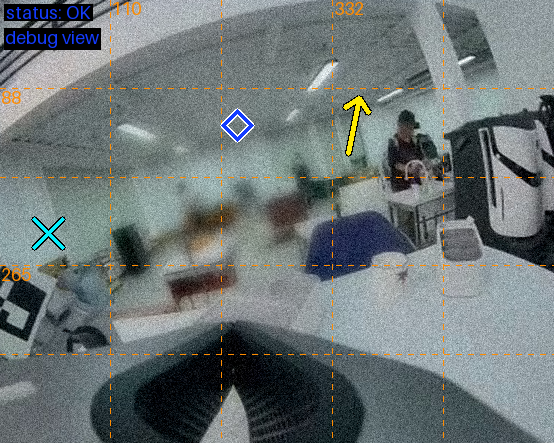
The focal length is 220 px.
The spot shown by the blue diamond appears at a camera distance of 15.3 ft.
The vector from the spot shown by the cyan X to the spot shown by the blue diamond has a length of 13.8 ft.
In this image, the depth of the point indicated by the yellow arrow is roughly 16.0 ft.
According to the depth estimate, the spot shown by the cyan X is 7.5 ft from the camera.
